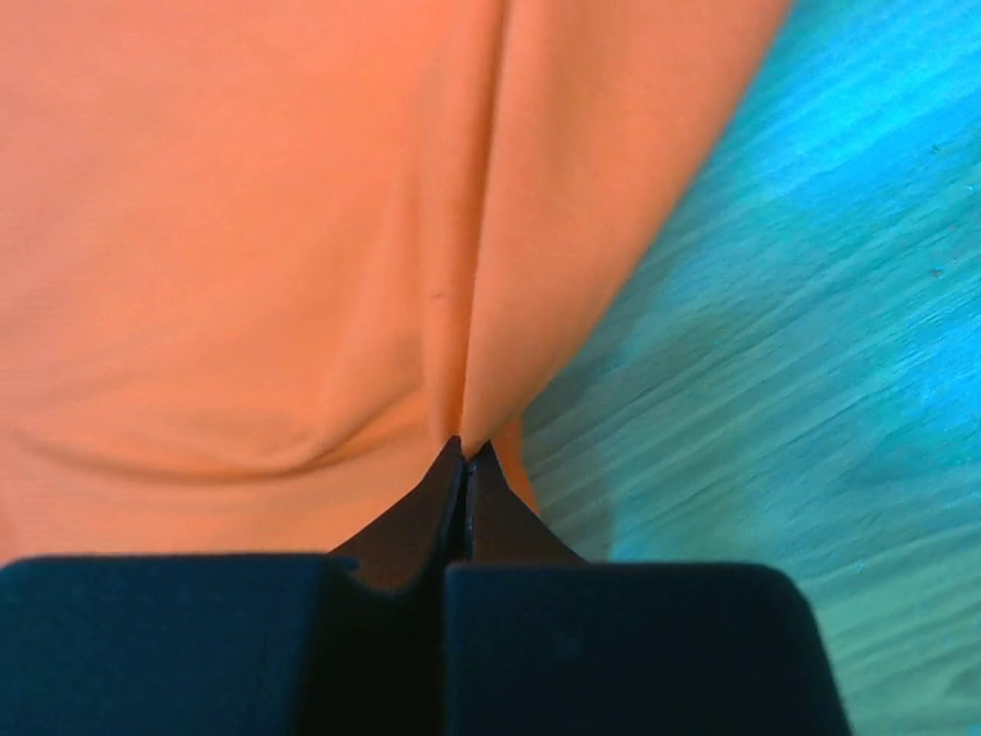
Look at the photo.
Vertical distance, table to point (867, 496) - 0 millimetres
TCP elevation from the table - 51 millimetres
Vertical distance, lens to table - 185 millimetres
